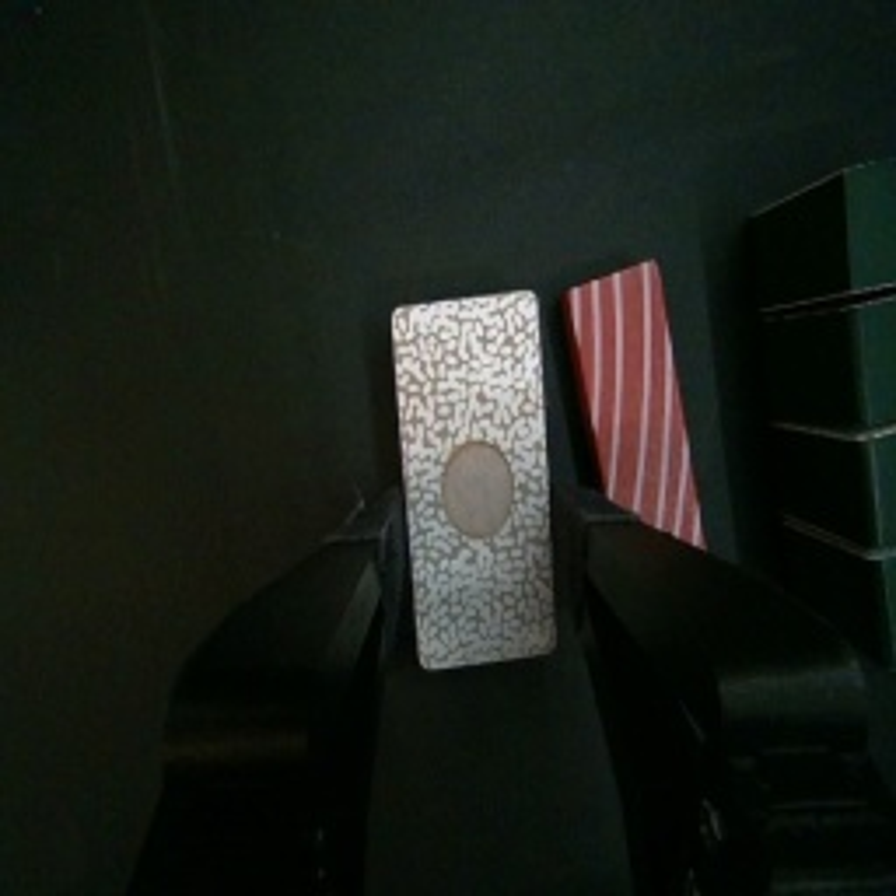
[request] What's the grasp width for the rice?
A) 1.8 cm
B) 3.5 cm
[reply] B)
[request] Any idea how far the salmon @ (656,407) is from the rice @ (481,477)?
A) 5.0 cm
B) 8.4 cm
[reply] A)
